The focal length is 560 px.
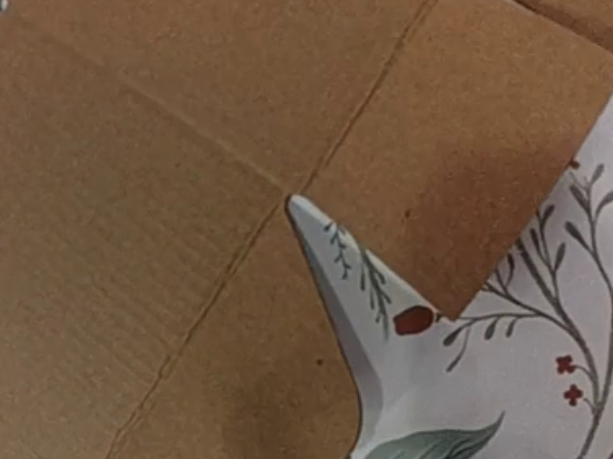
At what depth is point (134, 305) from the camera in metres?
0.129

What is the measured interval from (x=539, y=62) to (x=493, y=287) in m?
0.045

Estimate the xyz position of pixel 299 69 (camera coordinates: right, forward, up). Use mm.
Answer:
(-1, 114, 34)

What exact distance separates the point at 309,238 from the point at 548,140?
53 millimetres

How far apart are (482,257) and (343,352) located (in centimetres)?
3.5

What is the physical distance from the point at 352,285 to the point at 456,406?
0.033 meters

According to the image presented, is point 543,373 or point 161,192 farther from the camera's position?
point 161,192

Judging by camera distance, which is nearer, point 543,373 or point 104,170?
point 543,373

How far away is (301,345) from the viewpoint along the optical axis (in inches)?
4.62

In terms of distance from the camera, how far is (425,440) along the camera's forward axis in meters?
0.111

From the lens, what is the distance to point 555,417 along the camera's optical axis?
0.337 ft

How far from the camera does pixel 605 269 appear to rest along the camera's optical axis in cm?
9.9

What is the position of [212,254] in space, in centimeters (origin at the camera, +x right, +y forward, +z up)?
(-2.1, 12.2, -0.6)

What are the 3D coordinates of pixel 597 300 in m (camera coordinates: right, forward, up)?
(0.058, 0.100, -0.012)

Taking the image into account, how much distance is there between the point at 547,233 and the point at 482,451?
4.7 cm

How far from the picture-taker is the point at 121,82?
0.417 ft

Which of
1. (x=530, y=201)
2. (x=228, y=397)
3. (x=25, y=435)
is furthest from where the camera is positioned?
(x=25, y=435)

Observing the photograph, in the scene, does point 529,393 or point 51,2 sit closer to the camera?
point 529,393

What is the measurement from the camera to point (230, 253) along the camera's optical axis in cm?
12.1

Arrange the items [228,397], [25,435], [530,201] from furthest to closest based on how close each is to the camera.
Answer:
1. [25,435]
2. [228,397]
3. [530,201]

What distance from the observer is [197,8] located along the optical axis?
120mm

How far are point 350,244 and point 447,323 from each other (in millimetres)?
25

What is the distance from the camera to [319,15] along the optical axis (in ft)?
0.369
